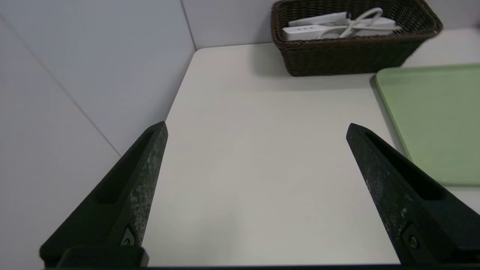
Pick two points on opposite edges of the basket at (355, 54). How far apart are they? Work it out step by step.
True span ≈ 26.5 cm
Edge pixels: (272, 38), (429, 38)
Apparent span = 429 − 272 = 157 px
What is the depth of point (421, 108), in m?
0.418
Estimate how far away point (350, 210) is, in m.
0.325
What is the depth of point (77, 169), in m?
0.336
